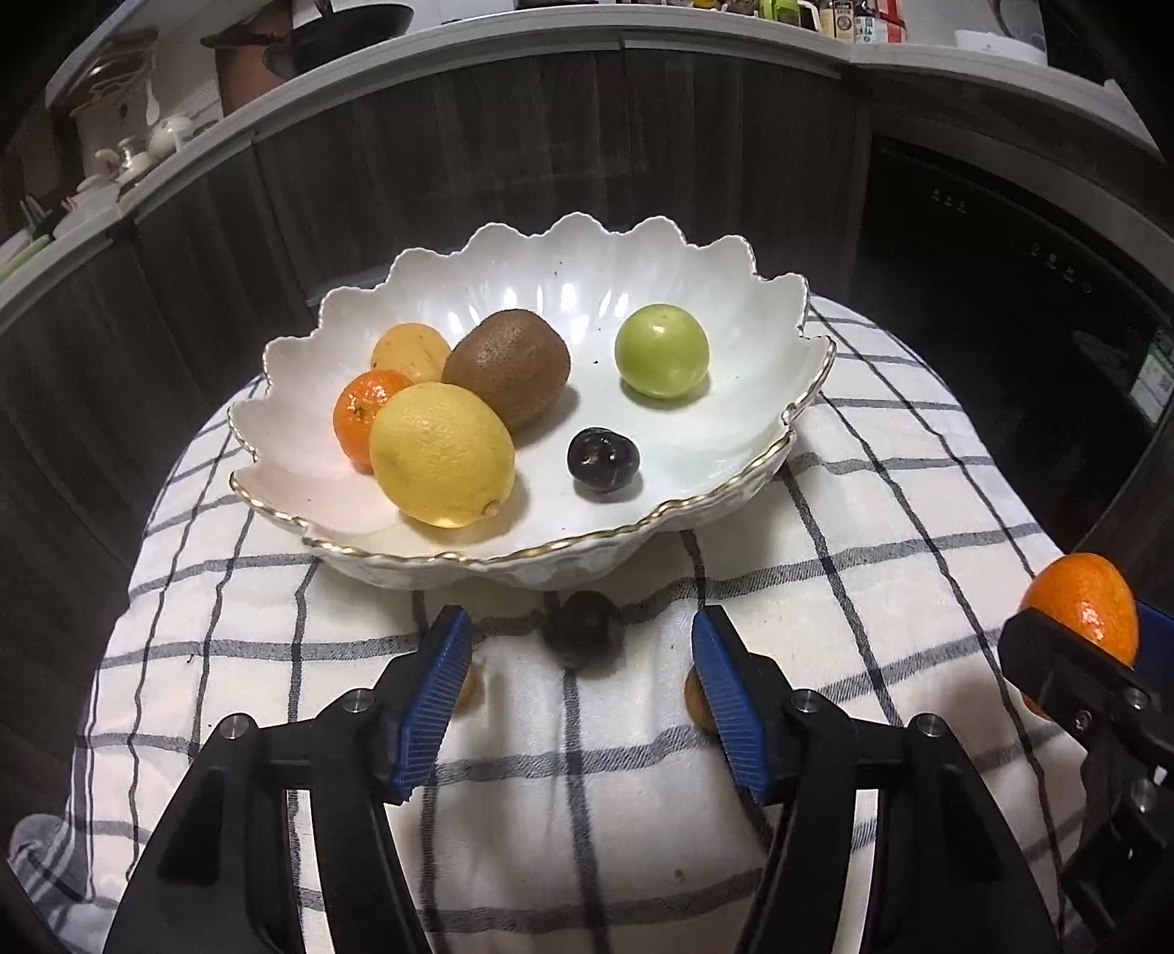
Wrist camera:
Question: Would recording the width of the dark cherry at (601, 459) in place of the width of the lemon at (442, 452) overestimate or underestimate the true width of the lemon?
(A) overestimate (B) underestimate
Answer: B

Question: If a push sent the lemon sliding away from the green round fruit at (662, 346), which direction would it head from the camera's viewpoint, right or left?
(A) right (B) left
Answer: B

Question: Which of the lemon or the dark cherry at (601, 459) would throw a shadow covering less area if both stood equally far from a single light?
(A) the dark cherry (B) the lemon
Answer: A

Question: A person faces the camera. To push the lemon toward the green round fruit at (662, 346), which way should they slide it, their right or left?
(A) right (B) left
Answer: B

